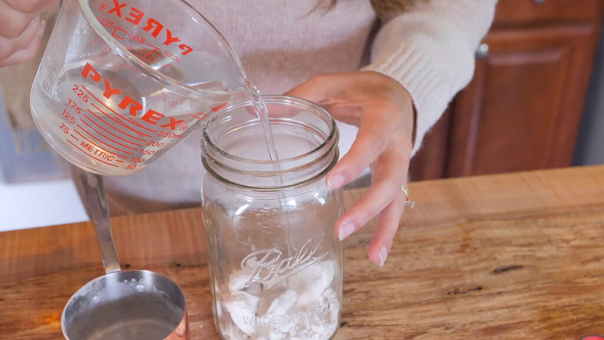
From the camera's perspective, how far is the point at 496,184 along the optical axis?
769mm

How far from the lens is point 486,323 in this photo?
22.4 inches

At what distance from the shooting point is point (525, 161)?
1.62 metres

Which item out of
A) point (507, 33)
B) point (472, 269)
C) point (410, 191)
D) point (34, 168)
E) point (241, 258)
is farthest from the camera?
point (34, 168)

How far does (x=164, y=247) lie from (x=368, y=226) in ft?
0.79

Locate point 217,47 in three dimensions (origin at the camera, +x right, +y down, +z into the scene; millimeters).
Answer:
(-69, -100, 479)

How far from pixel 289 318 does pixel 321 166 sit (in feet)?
0.47

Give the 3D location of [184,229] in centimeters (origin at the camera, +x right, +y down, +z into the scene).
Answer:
(-14, 7, 70)

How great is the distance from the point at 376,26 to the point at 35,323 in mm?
604

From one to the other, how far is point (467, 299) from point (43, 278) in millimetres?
445

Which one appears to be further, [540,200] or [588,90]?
[588,90]

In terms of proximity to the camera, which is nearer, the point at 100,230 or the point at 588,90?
the point at 100,230

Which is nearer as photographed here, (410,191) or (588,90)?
(410,191)

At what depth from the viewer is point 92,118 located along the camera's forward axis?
443mm

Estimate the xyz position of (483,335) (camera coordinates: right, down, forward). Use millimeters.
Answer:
(172, 157, 555)

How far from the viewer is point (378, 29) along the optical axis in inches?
34.7

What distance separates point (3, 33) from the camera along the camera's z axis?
46cm

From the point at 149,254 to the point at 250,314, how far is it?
0.62 ft

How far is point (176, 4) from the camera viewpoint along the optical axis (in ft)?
1.58

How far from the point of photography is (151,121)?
44 centimetres

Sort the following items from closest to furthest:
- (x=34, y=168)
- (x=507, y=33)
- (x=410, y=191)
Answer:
1. (x=410, y=191)
2. (x=507, y=33)
3. (x=34, y=168)

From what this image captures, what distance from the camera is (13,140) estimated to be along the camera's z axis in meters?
1.86

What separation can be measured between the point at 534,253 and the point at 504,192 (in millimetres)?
112
